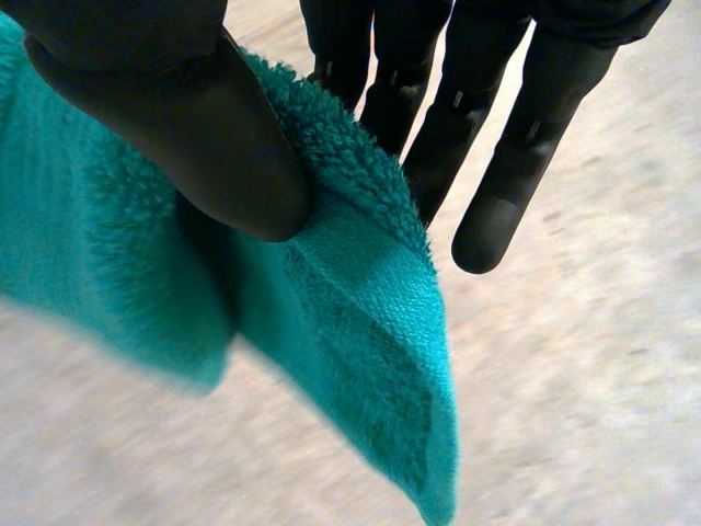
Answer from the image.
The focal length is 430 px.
From the camera's viewpoint, is point x=21, y=437 closer in than point x=628, y=247? Answer yes or no. Answer: Yes.
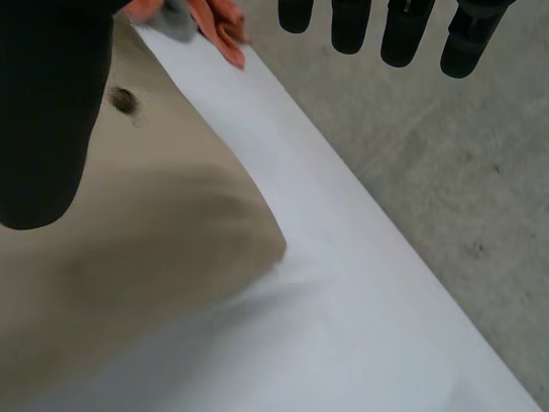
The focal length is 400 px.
From the camera's viewpoint, is point x=372, y=11 closer in than point x=298, y=176? Answer yes or no. Answer: No.
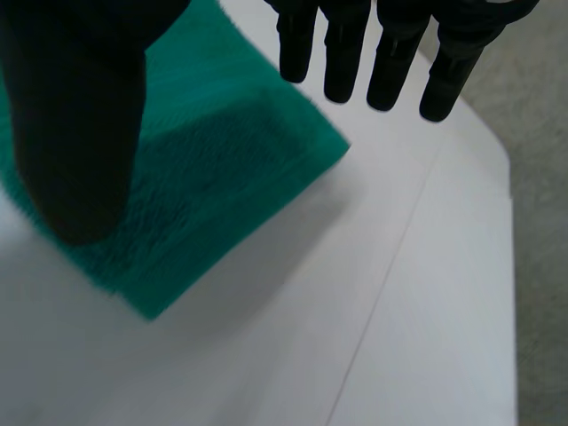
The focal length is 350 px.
From the camera's viewpoint, is point x=288, y=299 closer in than point x=427, y=199? Answer yes or no. Answer: Yes.
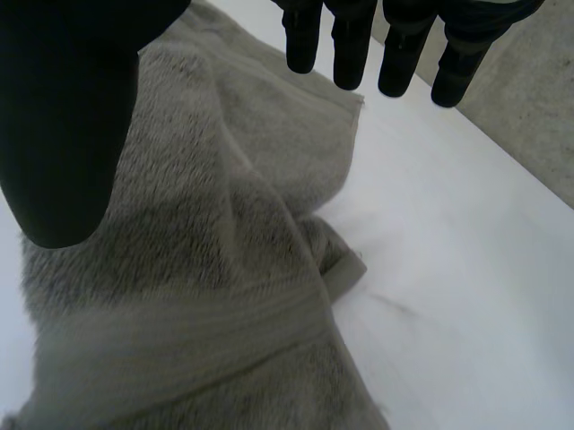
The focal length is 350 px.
From the camera's viewpoint, is point x=195, y=360 closer in than point x=452, y=269? Answer yes or no. Answer: Yes.
